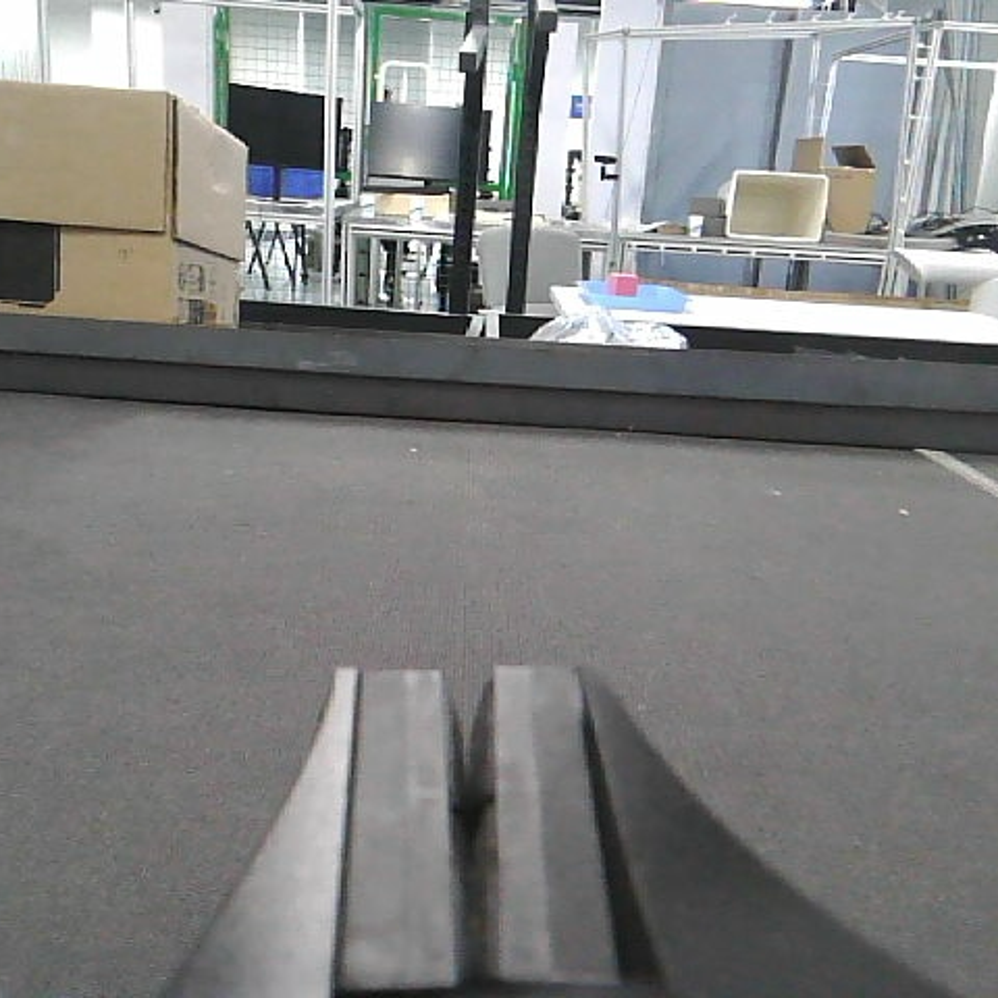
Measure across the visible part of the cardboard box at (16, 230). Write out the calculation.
Actual size ≈ 20.9 cm
Edge pixels: (11, 311), (27, 83)
Size in the image = √((27 - 11)² + (311 - 83)²) = 229 px
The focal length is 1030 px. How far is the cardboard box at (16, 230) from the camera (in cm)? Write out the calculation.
Distance from the camera = focal length · actual size / size in the image = 1030 · 20.9 / 229 = 94.0 cm
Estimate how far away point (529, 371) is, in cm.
96.1
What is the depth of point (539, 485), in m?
0.806
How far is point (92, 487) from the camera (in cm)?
74.1
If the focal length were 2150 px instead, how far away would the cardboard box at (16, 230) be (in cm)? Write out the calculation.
Distance from the camera = focal length · actual size / size in the image = 2150 · 20.9 / 229 = 196.2 cm
